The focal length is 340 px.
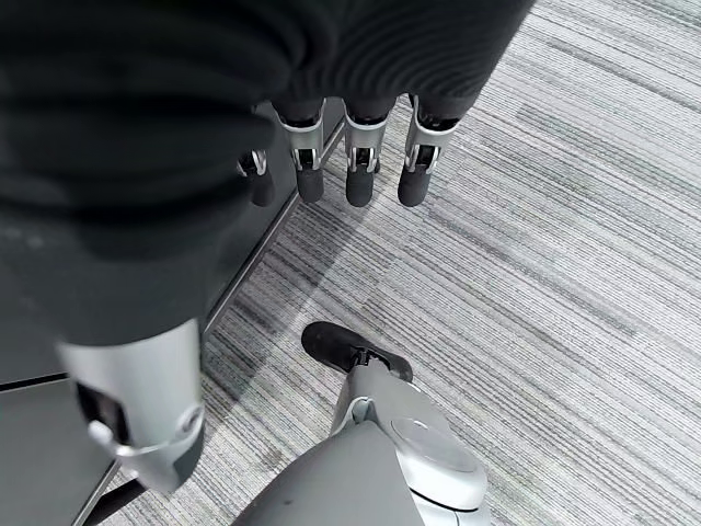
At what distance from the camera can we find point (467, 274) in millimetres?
574

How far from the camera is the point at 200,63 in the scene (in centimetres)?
6.1

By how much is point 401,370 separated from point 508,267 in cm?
24.2

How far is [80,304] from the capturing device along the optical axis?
0.080 metres

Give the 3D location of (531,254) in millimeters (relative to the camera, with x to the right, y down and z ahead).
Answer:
(322, -39, 560)

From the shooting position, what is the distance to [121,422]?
104mm

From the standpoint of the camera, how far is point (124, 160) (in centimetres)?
6.3

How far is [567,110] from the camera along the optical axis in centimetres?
57.4

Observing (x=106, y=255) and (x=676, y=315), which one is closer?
(x=106, y=255)

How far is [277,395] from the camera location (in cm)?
60.5

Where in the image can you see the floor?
[570, 274]

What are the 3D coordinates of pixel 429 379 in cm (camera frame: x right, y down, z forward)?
(16.0, 16.5, 56.6)

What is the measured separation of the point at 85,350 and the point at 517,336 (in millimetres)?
588

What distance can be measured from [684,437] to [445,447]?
50.2cm

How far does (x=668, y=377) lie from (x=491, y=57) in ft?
2.134

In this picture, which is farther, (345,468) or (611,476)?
(611,476)

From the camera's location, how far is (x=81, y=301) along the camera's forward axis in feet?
0.262

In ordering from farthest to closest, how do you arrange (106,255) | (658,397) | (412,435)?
(658,397) → (412,435) → (106,255)
